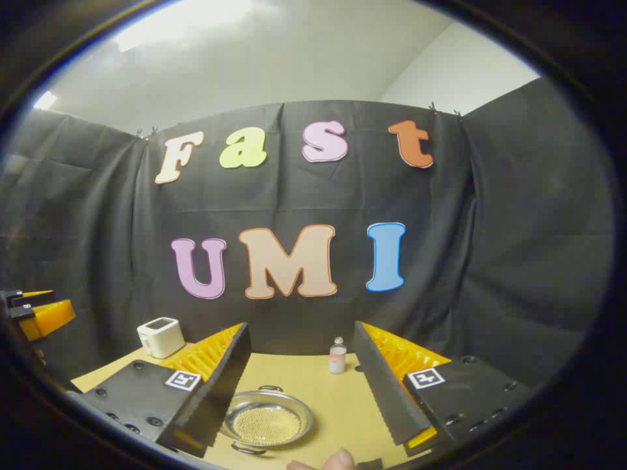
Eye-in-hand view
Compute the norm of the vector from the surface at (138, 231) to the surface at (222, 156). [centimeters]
Roughly 59.8 centimeters in a straight line.

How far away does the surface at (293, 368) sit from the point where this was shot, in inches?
Depth: 27.1 inches.

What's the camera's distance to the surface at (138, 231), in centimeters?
Approximately 77.8 centimeters.

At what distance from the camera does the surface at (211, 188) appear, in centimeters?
81.0 centimeters from the camera.

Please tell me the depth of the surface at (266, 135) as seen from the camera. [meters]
That's 0.820 meters.

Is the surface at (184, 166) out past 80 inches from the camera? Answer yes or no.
No.

